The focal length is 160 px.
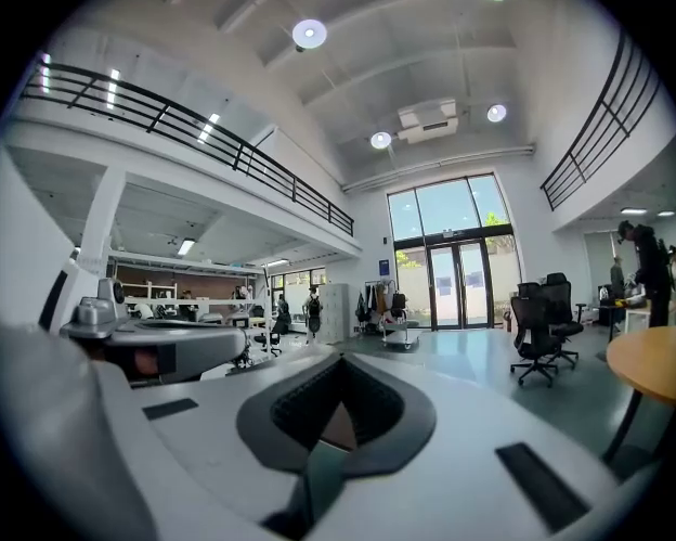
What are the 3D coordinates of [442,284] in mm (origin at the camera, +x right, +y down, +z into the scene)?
(3050, 410, 4263)

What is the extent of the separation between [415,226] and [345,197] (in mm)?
2605

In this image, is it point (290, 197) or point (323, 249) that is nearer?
point (290, 197)

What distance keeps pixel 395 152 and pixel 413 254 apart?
354.2 centimetres

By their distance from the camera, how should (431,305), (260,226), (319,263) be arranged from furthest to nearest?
(319,263) → (431,305) → (260,226)

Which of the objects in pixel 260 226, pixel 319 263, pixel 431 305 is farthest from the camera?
pixel 319 263

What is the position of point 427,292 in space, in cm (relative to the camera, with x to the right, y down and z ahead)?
(265.0, 64.4, 445.1)

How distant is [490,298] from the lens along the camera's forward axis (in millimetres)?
3494

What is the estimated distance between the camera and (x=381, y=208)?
5.099m

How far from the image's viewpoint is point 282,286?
7094mm

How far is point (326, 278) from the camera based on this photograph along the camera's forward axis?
582.1 cm

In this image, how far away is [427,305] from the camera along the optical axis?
4419 mm

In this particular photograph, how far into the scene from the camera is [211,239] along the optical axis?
3.339m

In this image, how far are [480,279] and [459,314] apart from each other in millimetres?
1181

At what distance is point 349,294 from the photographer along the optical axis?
208.99 inches

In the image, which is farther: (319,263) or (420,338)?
(319,263)

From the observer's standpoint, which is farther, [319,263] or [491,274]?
[319,263]

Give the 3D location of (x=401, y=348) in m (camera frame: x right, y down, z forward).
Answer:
(1.355, 1.678, 3.169)

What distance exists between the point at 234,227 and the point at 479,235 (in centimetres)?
625.2

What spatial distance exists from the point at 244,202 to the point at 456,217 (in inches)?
212.53

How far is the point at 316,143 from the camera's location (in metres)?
4.042

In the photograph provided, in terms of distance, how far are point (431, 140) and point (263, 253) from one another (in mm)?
6502

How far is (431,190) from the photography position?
460.1 centimetres
